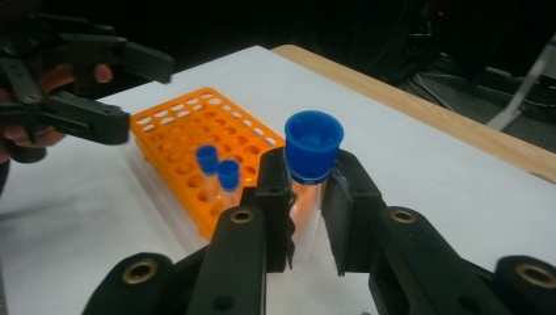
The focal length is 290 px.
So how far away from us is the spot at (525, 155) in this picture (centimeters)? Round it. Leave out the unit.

39

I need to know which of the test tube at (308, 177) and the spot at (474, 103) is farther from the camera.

spot at (474, 103)

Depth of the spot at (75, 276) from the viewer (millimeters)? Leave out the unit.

257

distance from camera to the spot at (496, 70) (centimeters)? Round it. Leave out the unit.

178

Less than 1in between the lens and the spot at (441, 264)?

no

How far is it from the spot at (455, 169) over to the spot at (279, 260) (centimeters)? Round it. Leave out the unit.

34

